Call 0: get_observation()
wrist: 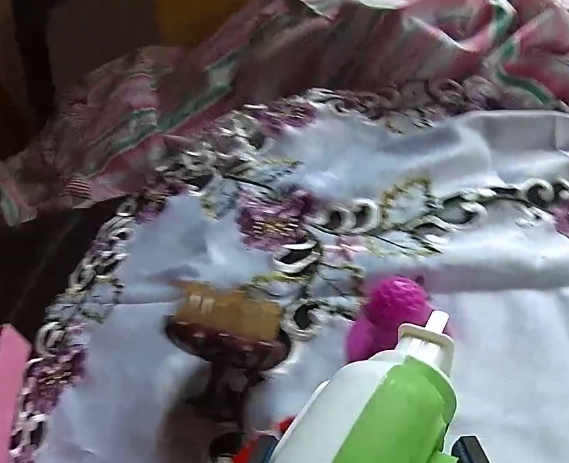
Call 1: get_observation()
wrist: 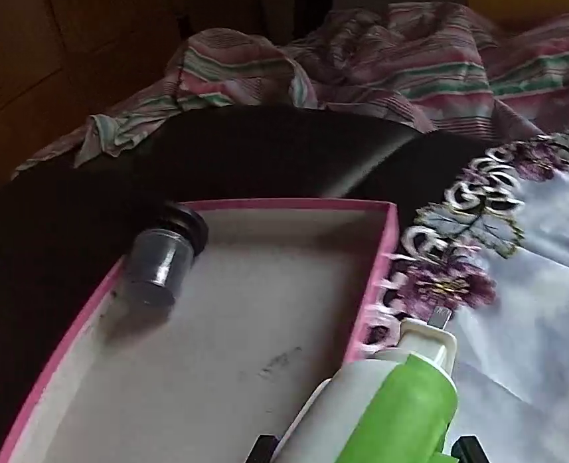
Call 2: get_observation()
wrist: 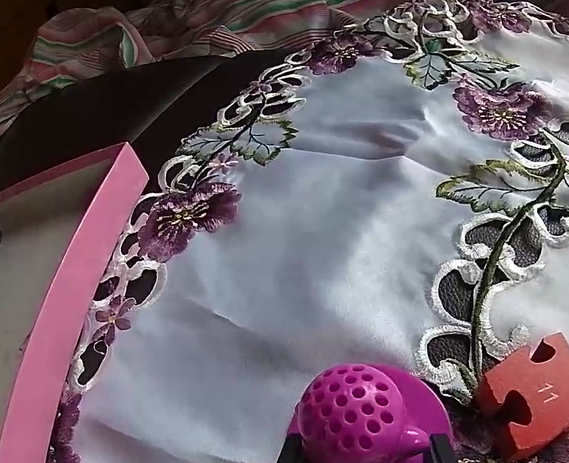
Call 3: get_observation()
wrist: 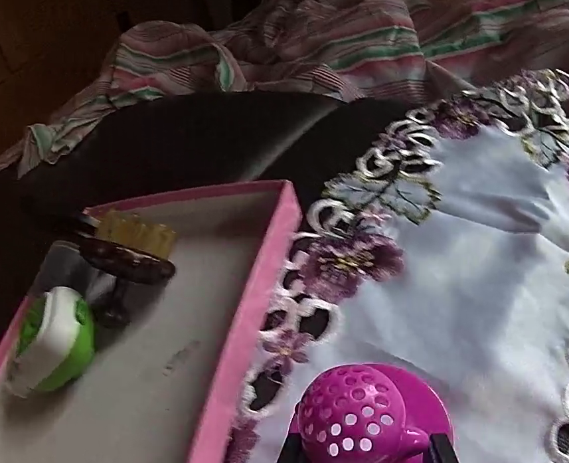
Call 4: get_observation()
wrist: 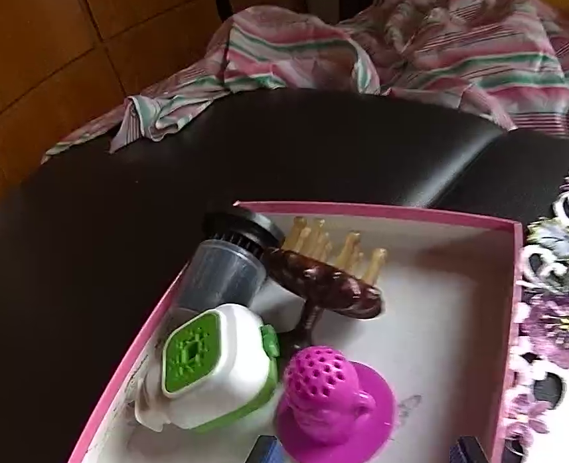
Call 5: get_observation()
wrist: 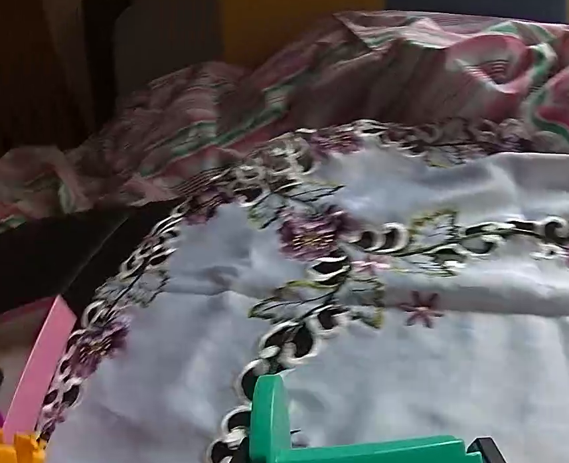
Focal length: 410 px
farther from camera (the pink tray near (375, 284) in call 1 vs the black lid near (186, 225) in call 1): black lid
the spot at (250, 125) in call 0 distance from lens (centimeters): 39.5
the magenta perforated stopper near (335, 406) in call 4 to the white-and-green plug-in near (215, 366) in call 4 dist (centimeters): 5.1
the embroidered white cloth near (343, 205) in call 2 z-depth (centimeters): 19.4
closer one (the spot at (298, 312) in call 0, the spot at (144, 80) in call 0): spot at (298, 312) in call 0
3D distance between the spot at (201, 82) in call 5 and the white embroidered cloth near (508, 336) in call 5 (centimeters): 71.0
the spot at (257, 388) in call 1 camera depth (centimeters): 20.2
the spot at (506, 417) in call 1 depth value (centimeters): 15.8
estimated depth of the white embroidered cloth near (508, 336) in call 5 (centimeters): 21.1
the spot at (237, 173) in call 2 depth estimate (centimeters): 23.1
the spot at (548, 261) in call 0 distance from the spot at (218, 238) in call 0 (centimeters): 22.8
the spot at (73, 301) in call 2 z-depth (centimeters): 17.5
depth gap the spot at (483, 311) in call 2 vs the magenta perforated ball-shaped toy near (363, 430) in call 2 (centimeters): 5.7
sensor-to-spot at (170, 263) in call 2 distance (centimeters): 19.6
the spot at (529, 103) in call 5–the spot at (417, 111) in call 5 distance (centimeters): 12.9
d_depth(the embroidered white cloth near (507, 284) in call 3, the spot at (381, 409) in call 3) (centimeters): 10.8
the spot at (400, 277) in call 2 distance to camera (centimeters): 16.0
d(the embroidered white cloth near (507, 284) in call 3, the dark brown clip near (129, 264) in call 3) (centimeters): 20.6
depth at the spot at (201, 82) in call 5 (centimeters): 75.0
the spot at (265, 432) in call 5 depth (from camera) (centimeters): 9.8
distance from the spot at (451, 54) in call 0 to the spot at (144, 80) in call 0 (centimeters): 49.5
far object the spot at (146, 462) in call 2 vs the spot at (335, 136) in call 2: spot at (335, 136) in call 2
